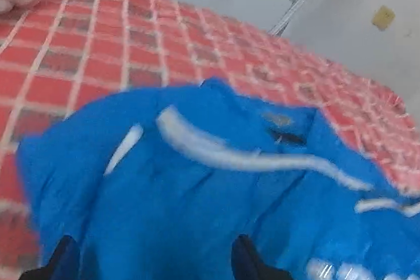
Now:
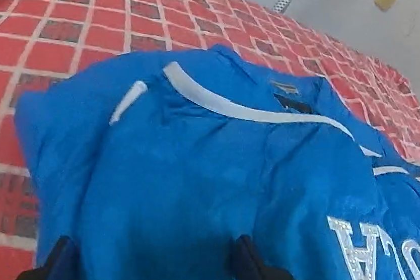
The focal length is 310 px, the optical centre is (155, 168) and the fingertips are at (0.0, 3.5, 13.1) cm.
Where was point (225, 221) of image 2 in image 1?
[210, 266]
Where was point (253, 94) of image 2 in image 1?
[245, 132]
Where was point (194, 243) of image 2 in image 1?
out of view
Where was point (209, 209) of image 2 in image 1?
[198, 256]
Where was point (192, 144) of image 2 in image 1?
[182, 193]
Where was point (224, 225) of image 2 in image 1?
[209, 270]
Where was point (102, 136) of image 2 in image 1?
[99, 183]
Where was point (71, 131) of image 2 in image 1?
[69, 177]
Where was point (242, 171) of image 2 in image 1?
[230, 220]
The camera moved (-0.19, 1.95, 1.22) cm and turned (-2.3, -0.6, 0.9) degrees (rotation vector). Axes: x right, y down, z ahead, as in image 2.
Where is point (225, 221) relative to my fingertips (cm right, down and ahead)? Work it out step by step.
Same point in image 1: (210, 266)
Lens distortion: too large to triangulate
Estimated depth ≈ 13.7 cm
Right of the camera = (x - centre x) * depth / focal length = (225 - 155) * 13.7 / 310 = 3.1 cm
Down from the camera = (y - centre y) * depth / focal length = (221 - 168) * 13.7 / 310 = 2.3 cm
From the fingertips = (right, down, depth) - fingertips = (3.1, 2.3, 13.7) - (0.0, 3.5, 13.1) = (3.1, -1.2, 0.6) cm
Between the fingers? maybe
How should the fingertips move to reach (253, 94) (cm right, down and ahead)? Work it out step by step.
Same point in image 1: (245, 132)
Lens distortion: too large to triangulate
Estimated depth ≈ 27.6 cm
Right of the camera ≈ 9.2 cm
Down from the camera ≈ -6.9 cm
From the fingertips = (right, down, depth) - fingertips = (9.2, -6.9, 27.6) - (0.0, 3.5, 13.1) = (9.2, -10.4, 14.5) cm
Between the fingers? no
